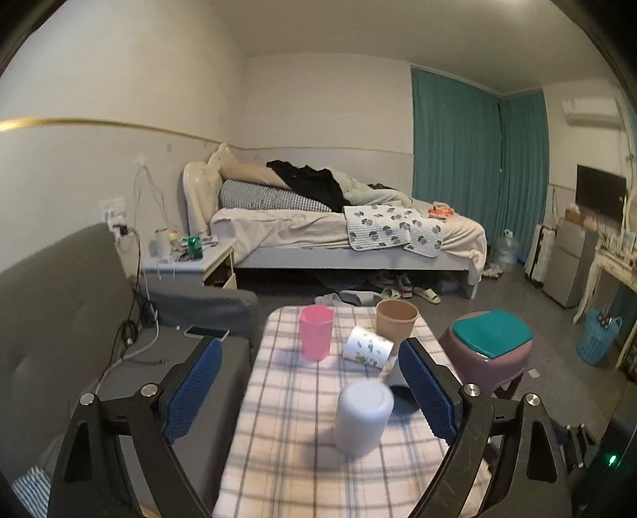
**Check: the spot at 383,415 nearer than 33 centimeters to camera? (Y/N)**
Y.

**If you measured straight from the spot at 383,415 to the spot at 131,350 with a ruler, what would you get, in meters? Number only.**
0.858

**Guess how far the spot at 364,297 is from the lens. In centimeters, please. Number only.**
166.8

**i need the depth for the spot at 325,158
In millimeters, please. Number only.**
2727

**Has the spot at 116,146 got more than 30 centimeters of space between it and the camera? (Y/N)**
Y.

